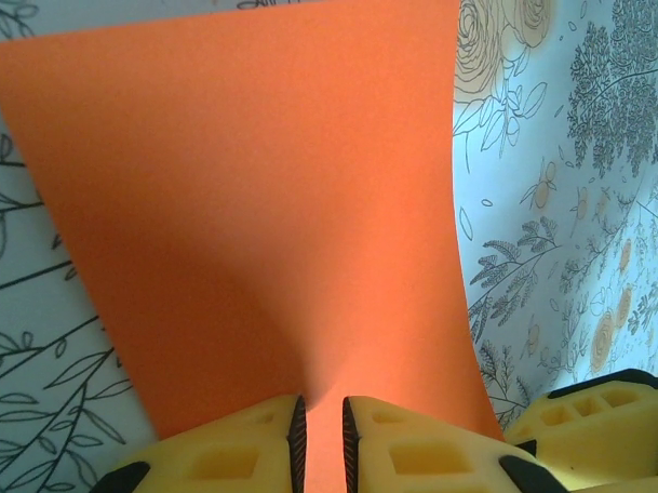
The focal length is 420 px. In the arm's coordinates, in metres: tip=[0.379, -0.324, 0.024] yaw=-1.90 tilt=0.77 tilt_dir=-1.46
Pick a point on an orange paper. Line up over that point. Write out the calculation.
Orange paper: at (241, 170)
Where the gripper would land: (308, 405)
Error right in the image ≈ -0.016 m
Error up in the image ≈ 0.054 m
Image right, in the arm's axes = (cos(yaw), sin(yaw)) = (cos(-1.90), sin(-1.90)) = (-0.323, -0.946)
Image up, in the arm's axes = (-sin(yaw), cos(yaw)) = (0.946, -0.323)
Move = error right * image right + error up * image up = -0.016 * (-0.323, -0.946) + 0.054 * (0.946, -0.323) = (0.056, -0.002) m
Target = tip + move = (0.379, -0.324) + (0.056, -0.002) = (0.435, -0.326) m
Distance to move = sqrt(0.056^2 + (-0.002)^2) = 0.056 m
Lined up already (within 0.02 m)? 0.056 >= 0.02, so no
